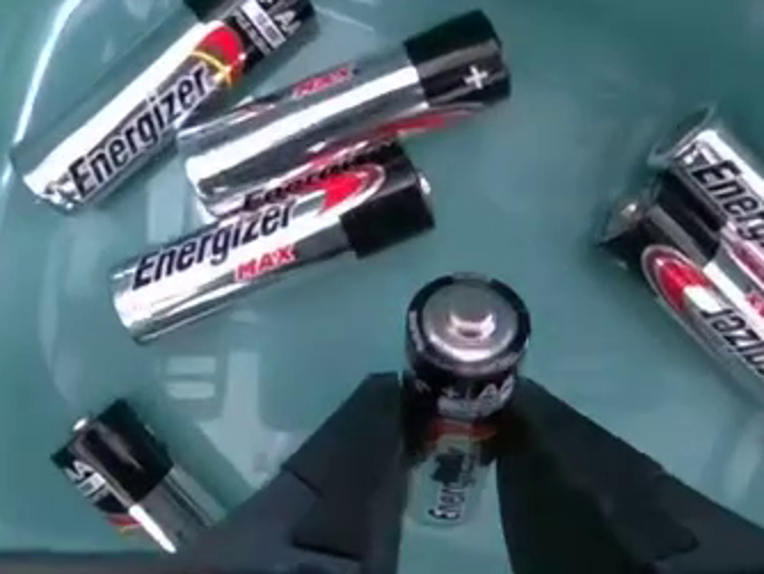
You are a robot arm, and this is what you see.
In real life, the silver battery at pixel (362, 209) is about 53 millimetres long.
As the crow flies, the silver battery at pixel (362, 209) to the black-and-copper battery at pixel (154, 499) is 60 millimetres.
Along the camera's viewing axis, the silver battery at pixel (362, 209) is 115 millimetres out.
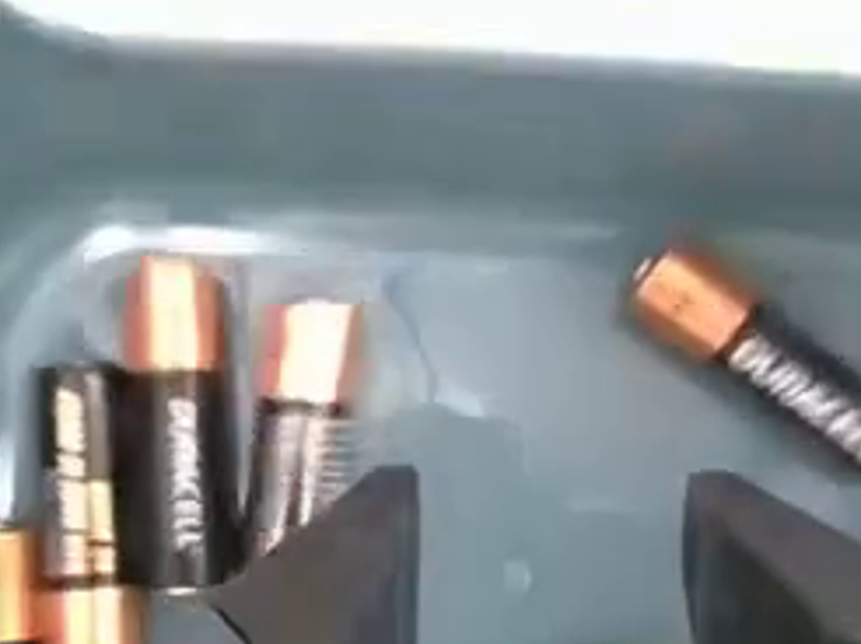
Along the camera's viewing axis, the copper-topped battery at pixel (173, 323) is 170 millimetres out.
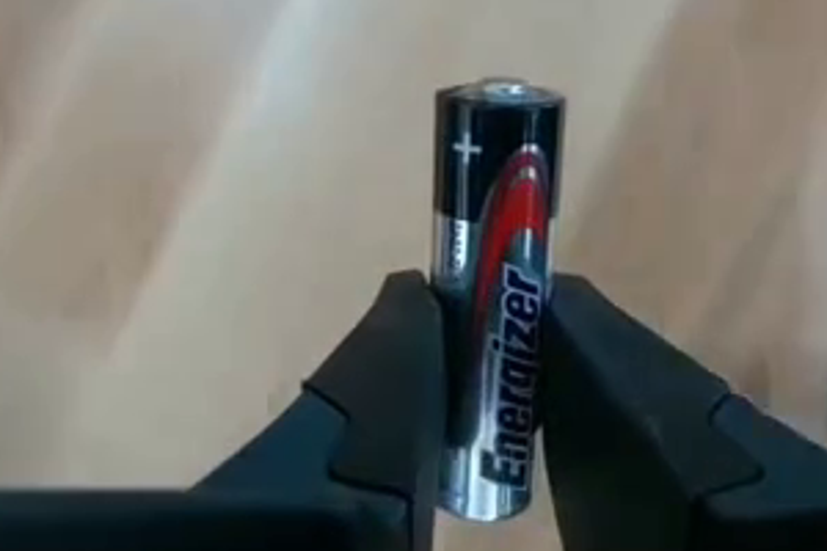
Along the camera's viewing axis, the silvery-and-dark battery at pixel (500, 117) is 90 millimetres out.
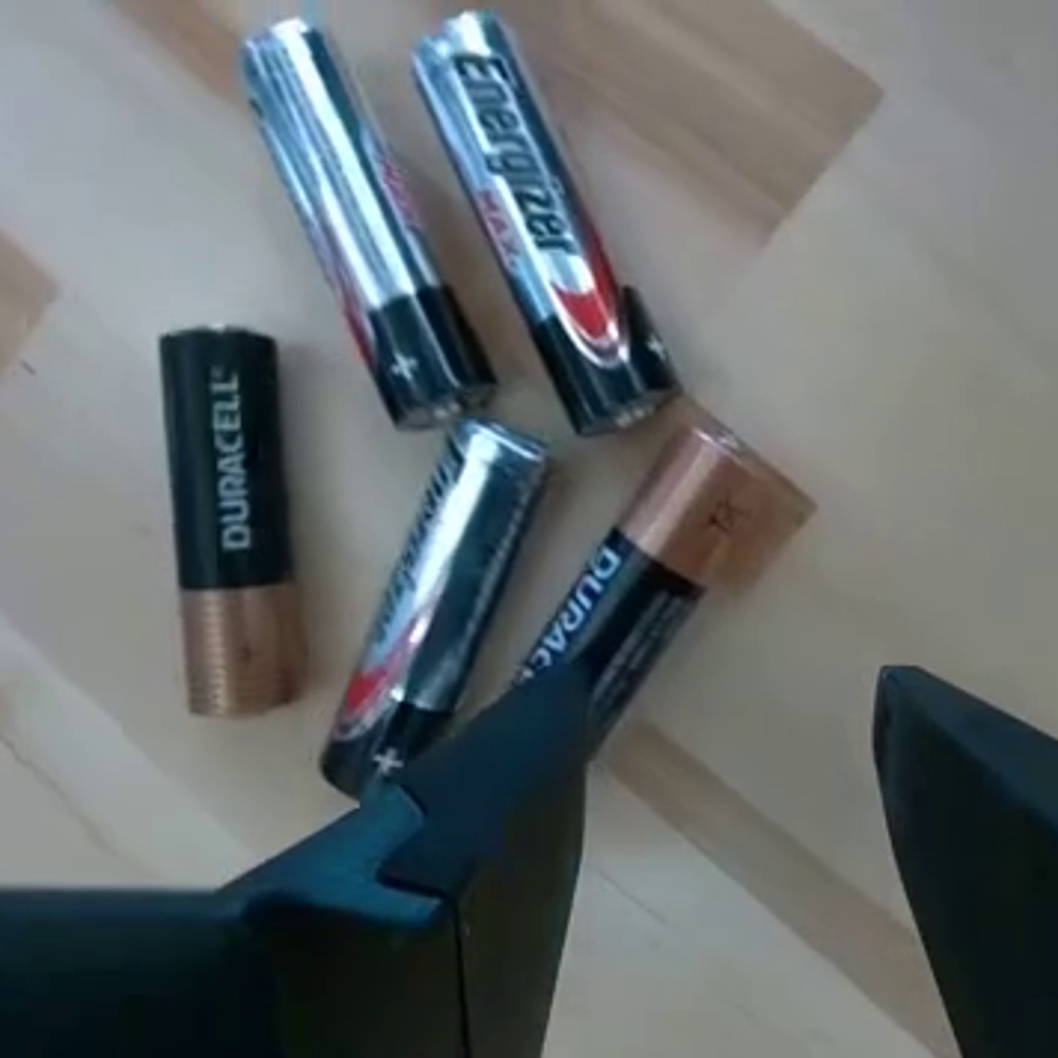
Along the camera's viewing axis, the black-and-copper battery at pixel (245, 652) is 124 millimetres out.
